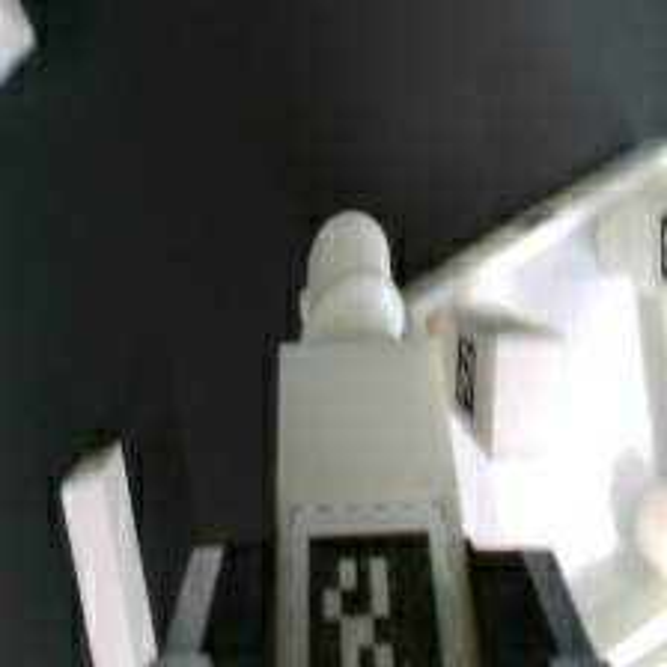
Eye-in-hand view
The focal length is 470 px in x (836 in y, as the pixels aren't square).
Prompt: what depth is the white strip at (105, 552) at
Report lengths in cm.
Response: 25.2 cm

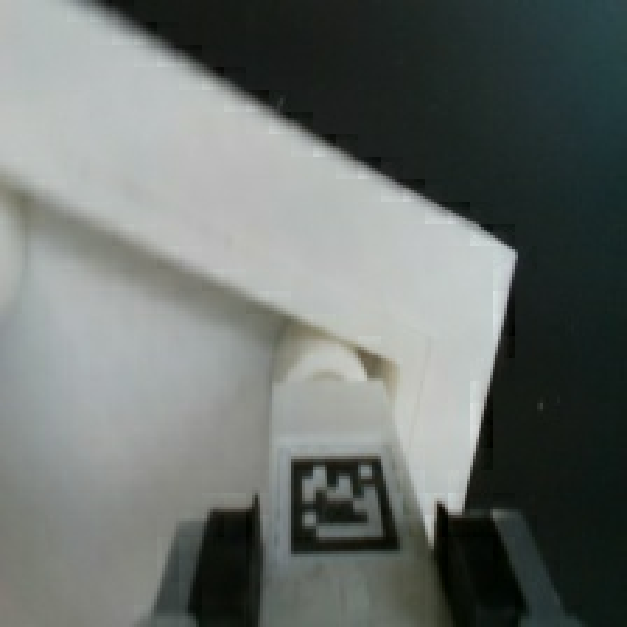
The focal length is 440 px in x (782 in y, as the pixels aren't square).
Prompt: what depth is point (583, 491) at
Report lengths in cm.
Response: 17.9 cm

